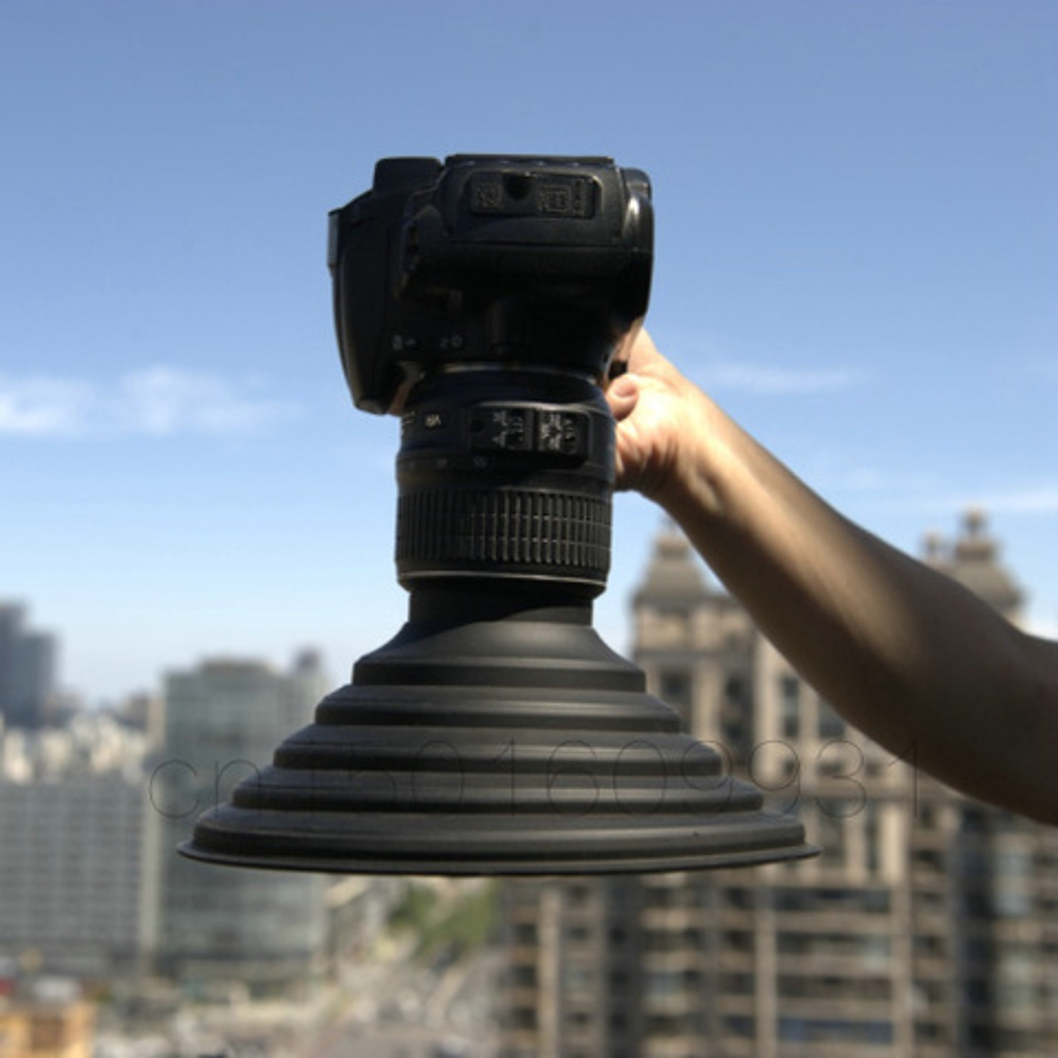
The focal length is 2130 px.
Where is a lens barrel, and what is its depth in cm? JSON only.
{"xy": [505, 479], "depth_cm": 73.2}
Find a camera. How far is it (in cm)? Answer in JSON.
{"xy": [492, 558], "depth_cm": 73.5}
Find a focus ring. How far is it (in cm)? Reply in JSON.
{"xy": [503, 532], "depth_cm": 73.2}
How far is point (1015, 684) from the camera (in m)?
1.011
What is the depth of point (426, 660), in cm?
73.7
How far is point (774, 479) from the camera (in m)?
1.007
